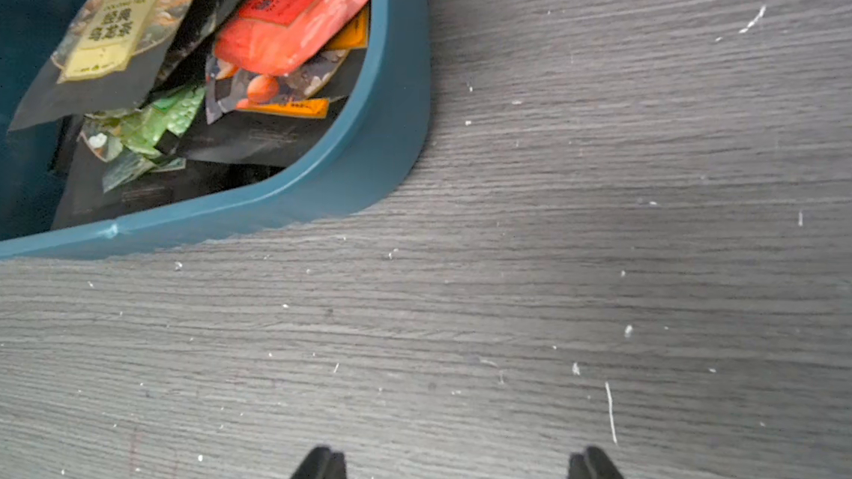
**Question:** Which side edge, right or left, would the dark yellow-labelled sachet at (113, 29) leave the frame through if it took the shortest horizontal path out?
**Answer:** left

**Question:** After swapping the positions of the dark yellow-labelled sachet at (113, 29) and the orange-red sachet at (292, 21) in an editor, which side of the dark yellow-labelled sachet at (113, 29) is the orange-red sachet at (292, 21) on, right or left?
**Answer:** left

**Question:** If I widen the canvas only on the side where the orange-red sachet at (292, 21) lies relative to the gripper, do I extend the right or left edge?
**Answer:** left

